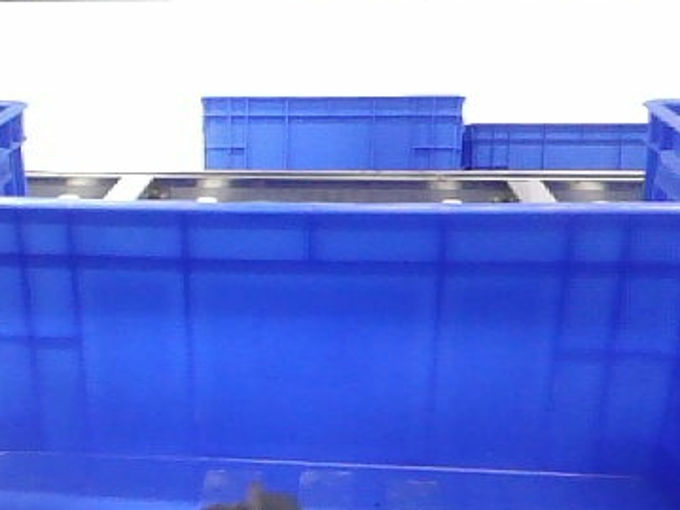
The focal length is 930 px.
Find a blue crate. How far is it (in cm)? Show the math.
Pixel: (415, 131)
Endpoints: (205, 133), (461, 133)
Apparent span = 461 - 205 = 256 px
True span ≈ 41.7 cm
Depth = focal length · true span / apparent span = 930 · 41.7 / 256 = 151.5 cm
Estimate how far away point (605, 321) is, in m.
0.502
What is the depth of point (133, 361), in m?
0.538
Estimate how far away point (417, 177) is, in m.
1.187
